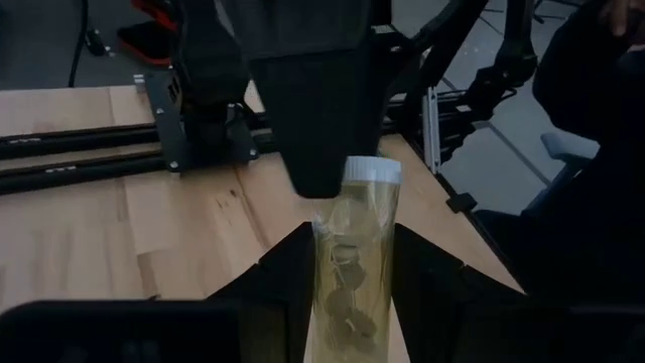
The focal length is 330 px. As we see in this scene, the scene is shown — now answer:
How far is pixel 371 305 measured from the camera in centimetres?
9.2

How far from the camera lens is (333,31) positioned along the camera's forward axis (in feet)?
0.27

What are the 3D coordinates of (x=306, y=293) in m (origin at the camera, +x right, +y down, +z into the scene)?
(-0.005, 0.028, 0.084)

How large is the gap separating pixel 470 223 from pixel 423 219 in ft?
0.28

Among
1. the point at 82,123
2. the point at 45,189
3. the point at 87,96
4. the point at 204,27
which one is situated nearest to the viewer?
the point at 204,27

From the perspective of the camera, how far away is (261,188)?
46.2 centimetres

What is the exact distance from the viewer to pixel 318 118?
3.45 inches

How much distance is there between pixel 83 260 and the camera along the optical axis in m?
0.34

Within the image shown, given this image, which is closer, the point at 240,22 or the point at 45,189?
the point at 240,22

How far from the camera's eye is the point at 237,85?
0.38m

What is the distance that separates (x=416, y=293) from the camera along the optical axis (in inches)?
3.07

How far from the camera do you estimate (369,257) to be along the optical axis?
3.66 inches

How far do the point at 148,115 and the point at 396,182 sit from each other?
48.1 centimetres

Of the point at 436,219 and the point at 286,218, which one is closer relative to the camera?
the point at 286,218

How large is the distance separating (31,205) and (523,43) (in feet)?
2.69

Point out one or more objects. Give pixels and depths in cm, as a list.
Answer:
- pale translucent white-capped bottle [356,258]: 9.3 cm

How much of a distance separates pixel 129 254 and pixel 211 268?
0.09m

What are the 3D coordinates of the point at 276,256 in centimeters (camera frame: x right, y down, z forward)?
(-1.2, 1.7, 7.9)
